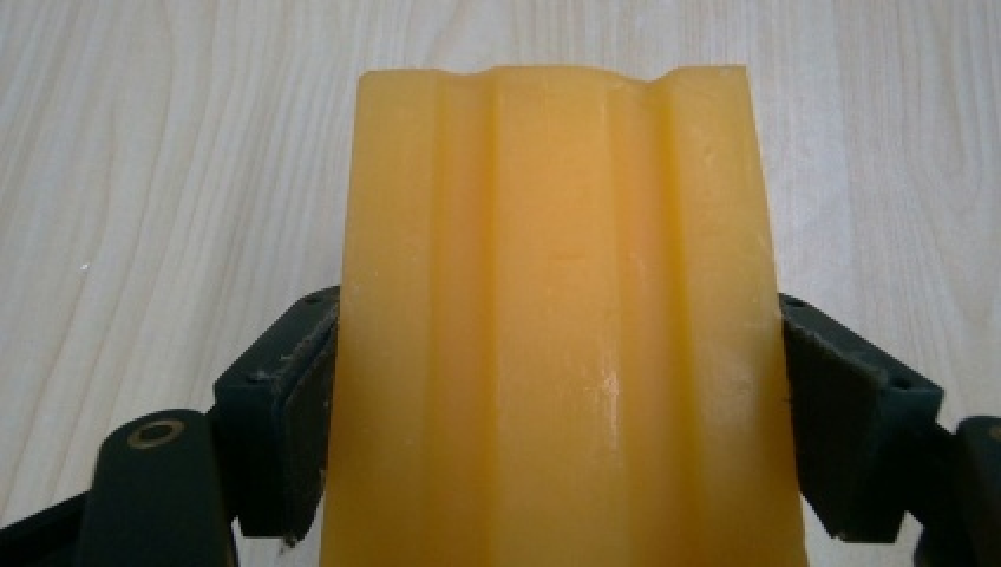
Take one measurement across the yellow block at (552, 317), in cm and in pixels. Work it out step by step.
Actual size ≈ 6.3 cm
Edge pixels: (341, 317), (777, 317)
Apparent size = 777 − 341 = 436 px
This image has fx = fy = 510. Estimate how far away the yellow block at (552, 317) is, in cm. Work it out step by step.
Depth = focal length × actual size ÷ apparent size = 510 × 6.3 ÷ 436 = 7.4 cm
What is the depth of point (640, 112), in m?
0.093
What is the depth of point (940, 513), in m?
0.062
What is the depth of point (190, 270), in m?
0.179
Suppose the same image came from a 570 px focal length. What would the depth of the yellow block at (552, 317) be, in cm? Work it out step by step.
Depth = focal length × actual size ÷ apparent size = 570 × 6.3 ÷ 436 = 8.2 cm
